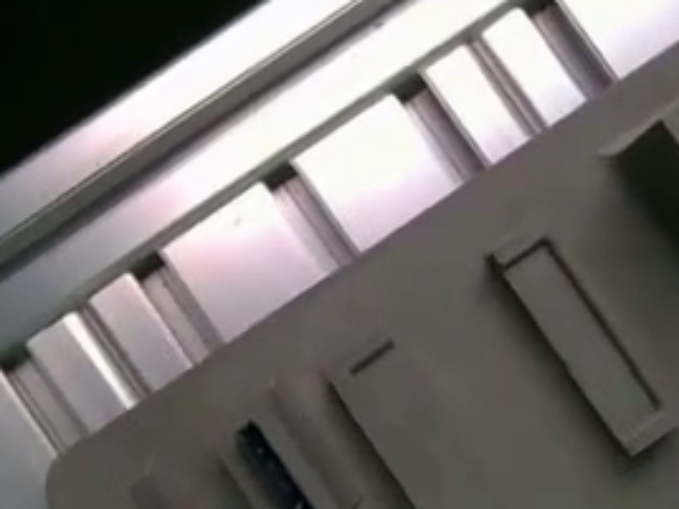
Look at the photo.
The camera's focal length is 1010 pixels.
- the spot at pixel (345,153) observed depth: 25 cm
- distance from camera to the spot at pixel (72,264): 25 cm
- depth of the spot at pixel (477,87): 25 cm
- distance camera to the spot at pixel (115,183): 25 cm
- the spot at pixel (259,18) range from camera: 26 cm
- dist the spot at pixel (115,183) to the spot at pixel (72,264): 2 cm
